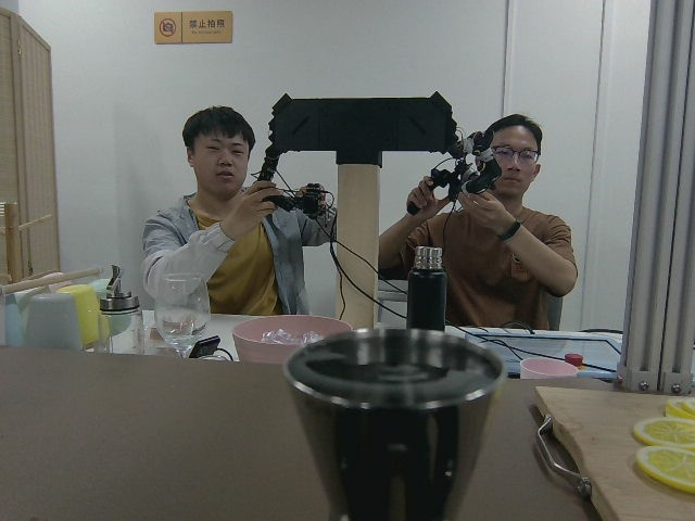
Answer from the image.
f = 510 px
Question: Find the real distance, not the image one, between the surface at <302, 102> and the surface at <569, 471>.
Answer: Around 1003 millimetres, point to point.

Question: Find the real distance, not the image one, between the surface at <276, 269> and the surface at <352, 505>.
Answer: Around 1340 millimetres, point to point.

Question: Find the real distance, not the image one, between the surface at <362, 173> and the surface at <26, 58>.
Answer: Around 1484 millimetres, point to point.

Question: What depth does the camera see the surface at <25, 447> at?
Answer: I'd estimate 401 millimetres.

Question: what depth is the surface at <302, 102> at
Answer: I'd estimate 1175 millimetres.

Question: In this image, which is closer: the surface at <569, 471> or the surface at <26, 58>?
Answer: The surface at <569, 471> sits closer.

